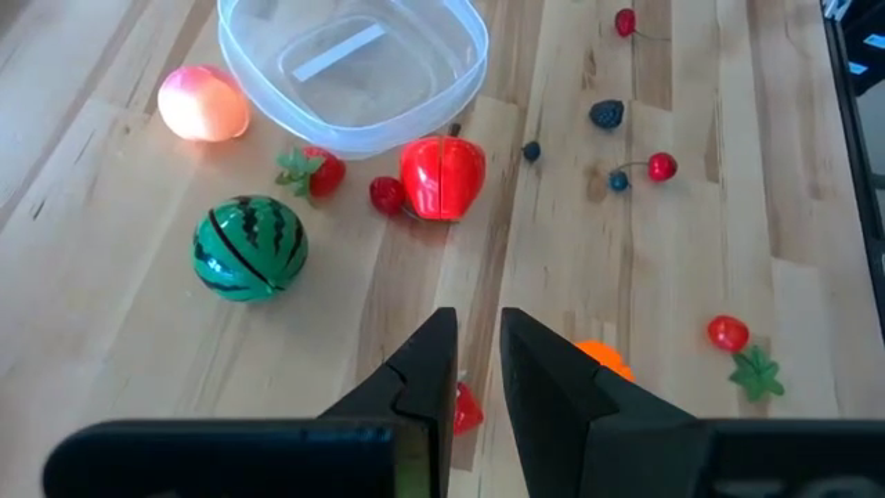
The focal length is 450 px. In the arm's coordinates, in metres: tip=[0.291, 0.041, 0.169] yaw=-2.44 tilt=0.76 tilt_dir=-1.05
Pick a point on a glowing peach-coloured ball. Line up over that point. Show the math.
Glowing peach-coloured ball: pixel (201, 98)
Where the gripper would land: (414, 397)
Gap right in the image ≈ -0.142 m
Gap up in the image ≈ 0.174 m
Image right, in the arm's axes = (cos(yaw), sin(yaw)) = (cos(-2.44), sin(-2.44)) = (-0.764, -0.645)
Image up, in the arm's axes = (-sin(yaw), cos(yaw)) = (0.645, -0.764)
Move = gap right × image right + gap up × image up = -0.142 × (-0.764, -0.645) + 0.174 × (0.645, -0.764) = (0.221, -0.041) m
Target = tip + move = (0.291, 0.041) + (0.221, -0.041) = (0.512, 0.000) m
Distance to move = √(0.221² + (-0.041)²) = 0.225 m
Lined up to begin with (within 0.02 m)? 0.225 ≥ 0.02, so no
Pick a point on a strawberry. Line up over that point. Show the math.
Strawberry: pixel (314, 172)
Where the gripper would land: (414, 397)
Gap right in the image ≈ -0.070 m
Gap up in the image ≈ 0.135 m
Image right, in the arm's axes = (cos(yaw), sin(yaw)) = (cos(-2.44), sin(-2.44)) = (-0.764, -0.645)
Image up, in the arm's axes = (-sin(yaw), cos(yaw)) = (0.645, -0.764)
Move = gap right × image right + gap up × image up = -0.070 × (-0.764, -0.645) + 0.135 × (0.645, -0.764) = (0.141, -0.058) m
Target = tip + move = (0.291, 0.041) + (0.141, -0.058) = (0.432, -0.017) m
Distance to move = √(0.141² + (-0.058)²) = 0.152 m
Lined up to begin with (within 0.02 m)? 0.152 ≥ 0.02, so no
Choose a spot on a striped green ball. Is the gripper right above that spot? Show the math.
Striped green ball: pixel (250, 240)
Where the gripper would land: (414, 397)
Gap right in the image ≈ -0.093 m
Gap up in the image ≈ 0.073 m
Image right, in the arm's axes = (cos(yaw), sin(yaw)) = (cos(-2.44), sin(-2.44)) = (-0.764, -0.645)
Image up, in the arm's axes = (-sin(yaw), cos(yaw)) = (0.645, -0.764)
Move = gap right × image right + gap up × image up = -0.093 × (-0.764, -0.645) + 0.073 × (0.645, -0.764) = (0.118, 0.004) m
Target = tip + move = (0.291, 0.041) + (0.118, 0.004) = (0.409, 0.045) m
Distance to move = √(0.118² + 0.004²) = 0.118 m
Lined up (within 0.02 m)? 0.118 ≥ 0.02, so no
